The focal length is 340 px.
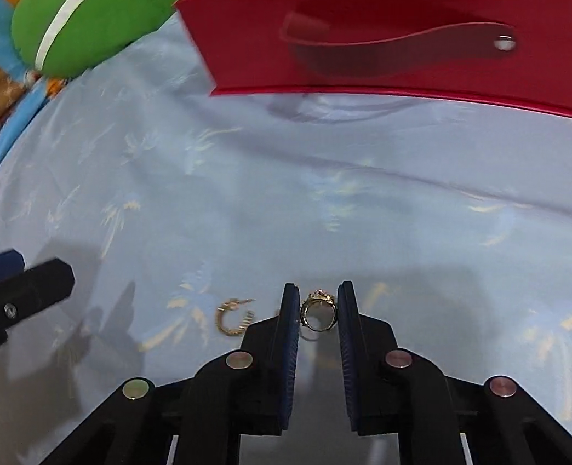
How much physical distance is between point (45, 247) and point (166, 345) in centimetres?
16.9

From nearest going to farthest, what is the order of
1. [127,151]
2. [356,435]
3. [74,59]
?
[356,435], [127,151], [74,59]

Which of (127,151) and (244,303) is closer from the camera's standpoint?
(244,303)

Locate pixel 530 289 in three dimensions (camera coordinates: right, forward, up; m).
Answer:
(0.104, 0.117, -0.027)

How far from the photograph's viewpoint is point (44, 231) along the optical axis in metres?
0.247

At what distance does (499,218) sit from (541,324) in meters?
0.055

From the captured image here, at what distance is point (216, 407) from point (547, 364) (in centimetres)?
12.4

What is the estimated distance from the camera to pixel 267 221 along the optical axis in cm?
17.9

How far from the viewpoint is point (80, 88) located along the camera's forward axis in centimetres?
43.4

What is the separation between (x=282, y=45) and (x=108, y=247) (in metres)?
0.182

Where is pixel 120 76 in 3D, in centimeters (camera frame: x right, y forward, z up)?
(-23.4, 39.3, 20.8)

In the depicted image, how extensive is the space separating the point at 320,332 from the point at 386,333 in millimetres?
53

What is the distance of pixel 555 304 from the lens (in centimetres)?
10.9

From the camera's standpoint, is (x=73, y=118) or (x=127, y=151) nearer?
(x=127, y=151)

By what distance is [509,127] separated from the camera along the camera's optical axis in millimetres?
168

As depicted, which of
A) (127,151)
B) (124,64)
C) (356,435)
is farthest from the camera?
(124,64)

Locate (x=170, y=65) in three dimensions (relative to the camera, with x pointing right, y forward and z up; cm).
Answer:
(-14.0, 34.8, 19.2)

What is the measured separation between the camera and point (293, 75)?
23.3 cm

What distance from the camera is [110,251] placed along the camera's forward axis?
20.5 cm

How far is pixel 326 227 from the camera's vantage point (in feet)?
0.546

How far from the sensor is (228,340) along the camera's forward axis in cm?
15.0

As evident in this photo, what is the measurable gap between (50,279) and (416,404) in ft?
0.467
